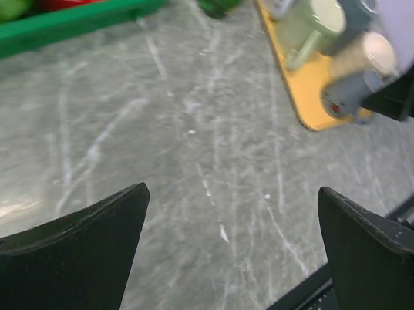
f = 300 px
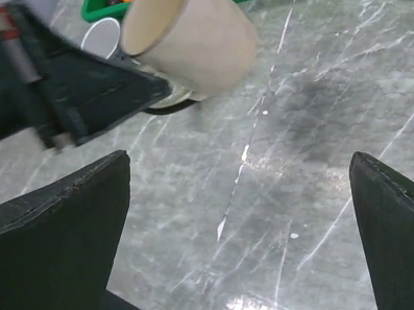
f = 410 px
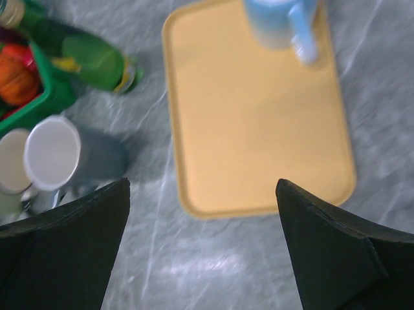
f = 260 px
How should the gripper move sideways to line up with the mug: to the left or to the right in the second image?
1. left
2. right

1. left

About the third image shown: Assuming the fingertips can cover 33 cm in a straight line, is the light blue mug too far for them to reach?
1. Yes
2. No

2. No

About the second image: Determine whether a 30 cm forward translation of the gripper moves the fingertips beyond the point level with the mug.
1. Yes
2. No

1. Yes

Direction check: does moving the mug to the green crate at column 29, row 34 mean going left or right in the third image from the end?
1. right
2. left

2. left

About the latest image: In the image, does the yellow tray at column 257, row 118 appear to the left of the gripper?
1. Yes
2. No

2. No

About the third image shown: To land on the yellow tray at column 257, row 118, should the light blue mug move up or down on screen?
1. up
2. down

2. down

